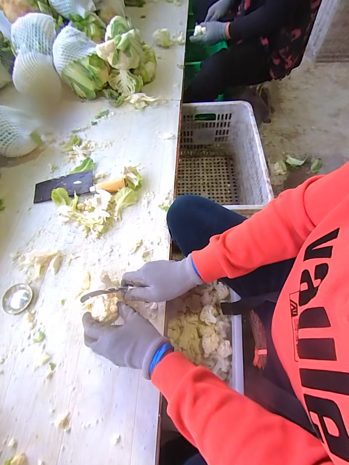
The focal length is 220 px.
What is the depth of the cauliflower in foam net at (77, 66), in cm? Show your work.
Endpoints: (56, 37), (105, 86)
Physical span ≈ 25.2 cm
Apparent span = √((105 − 56)² + (86 − 37)²) = 69 px
Distance = focal length × physical span ÷ apparent span = 220 × 25.2 ÷ 69 = 80.3 cm
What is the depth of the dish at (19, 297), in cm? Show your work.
Endpoints: (1, 298), (32, 298)
Physical span ≈ 7.0 cm
Apparent span = 32 − 1 = 31 px
Distance = focal length × physical span ÷ apparent span = 220 × 7.0 ÷ 31 = 49.7 cm
